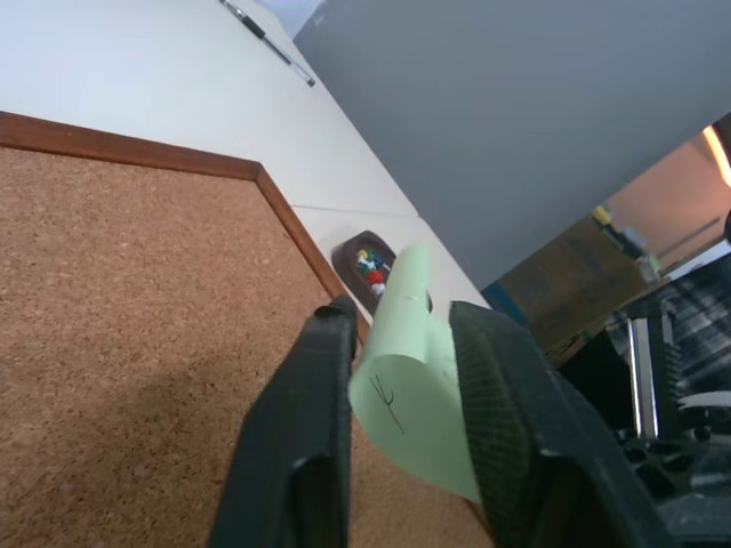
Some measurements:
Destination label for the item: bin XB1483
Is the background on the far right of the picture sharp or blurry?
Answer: Blurry
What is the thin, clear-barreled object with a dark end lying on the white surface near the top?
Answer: It is a pen.
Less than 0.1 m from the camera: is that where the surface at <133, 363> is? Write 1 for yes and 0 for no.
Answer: 0
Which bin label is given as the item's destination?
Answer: Bin XB1483
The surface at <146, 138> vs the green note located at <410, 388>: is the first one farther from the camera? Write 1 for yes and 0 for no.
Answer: 1
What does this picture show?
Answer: A dark two-fingered gripper is at a curled pale green piece of paper over a wood-framed cork board, with a pen and a small dark tray of colorful items on the white surface beyond.
